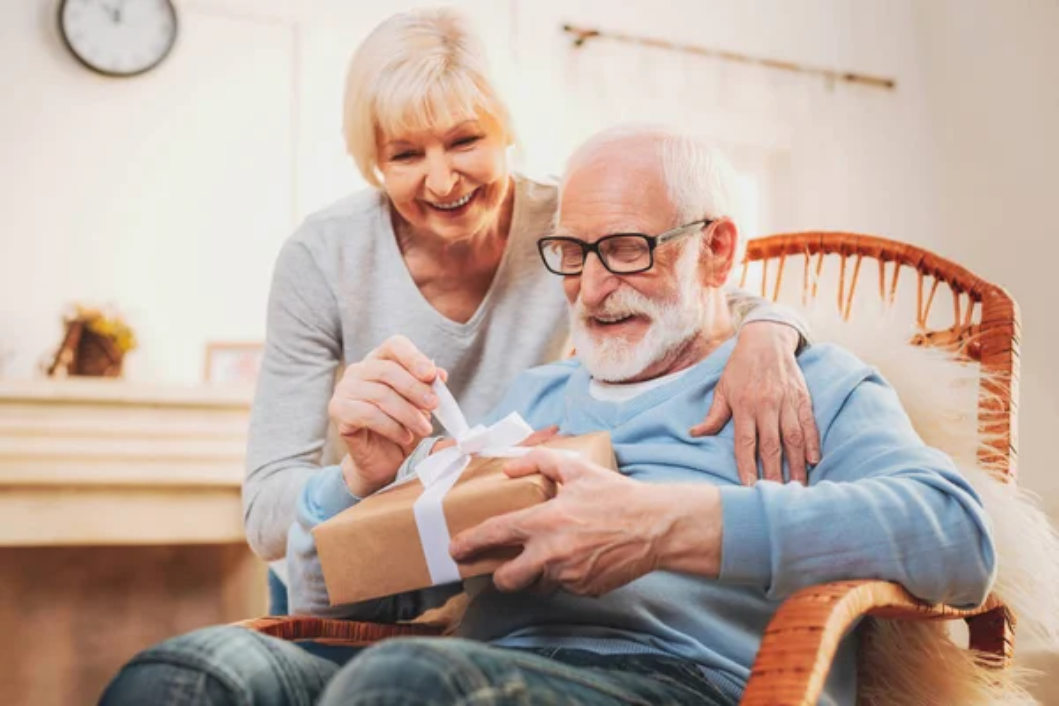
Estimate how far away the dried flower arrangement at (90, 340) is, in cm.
270.5
